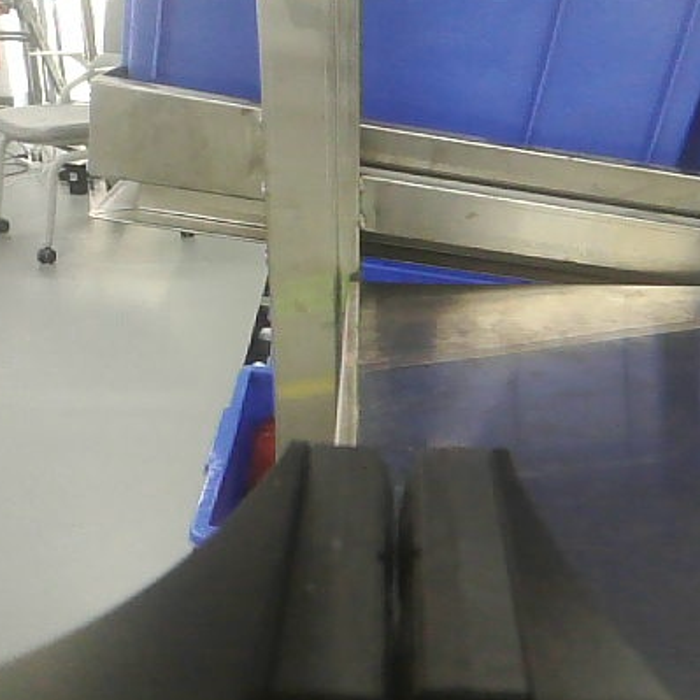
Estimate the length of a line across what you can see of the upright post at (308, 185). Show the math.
Actual size ≈ 6.1 cm
Opposite edges: (267, 185), (358, 185)
Apparent size = 358 - 267 = 91 px
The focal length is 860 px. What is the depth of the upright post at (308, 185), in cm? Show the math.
Depth = focal length * actual size / apparent size = 860 * 6.1 / 91 = 57.6 cm
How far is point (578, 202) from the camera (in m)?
0.626
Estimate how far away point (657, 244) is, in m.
0.623
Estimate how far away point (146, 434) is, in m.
1.761
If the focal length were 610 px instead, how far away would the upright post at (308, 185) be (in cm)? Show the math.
Depth = focal length * actual size / apparent size = 610 * 6.1 / 91 = 40.9 cm
